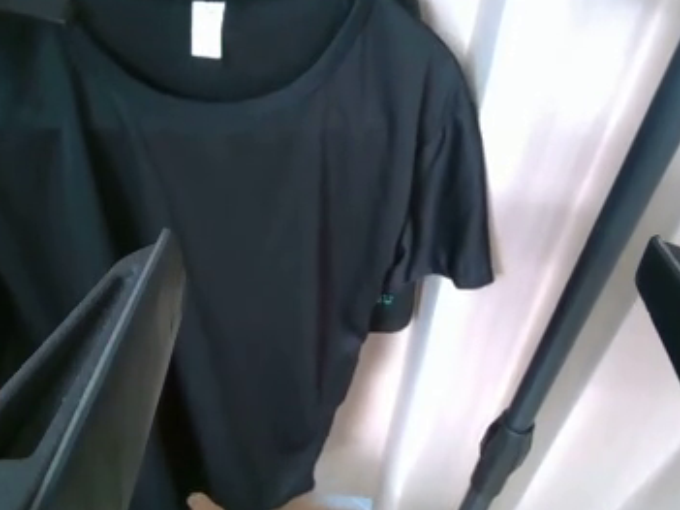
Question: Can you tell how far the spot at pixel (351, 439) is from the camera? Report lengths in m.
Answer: 1.12 meters from the camera.

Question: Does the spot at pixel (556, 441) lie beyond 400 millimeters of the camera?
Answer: yes

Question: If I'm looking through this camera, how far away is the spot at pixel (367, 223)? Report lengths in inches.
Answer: I'd estimate 26 inches.

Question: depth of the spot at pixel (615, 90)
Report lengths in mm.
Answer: 477 millimeters.

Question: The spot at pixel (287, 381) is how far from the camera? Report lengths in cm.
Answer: Depth: 77 centimeters.

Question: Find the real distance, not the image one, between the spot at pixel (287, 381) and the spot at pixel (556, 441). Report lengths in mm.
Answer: Close to 329 millimeters.

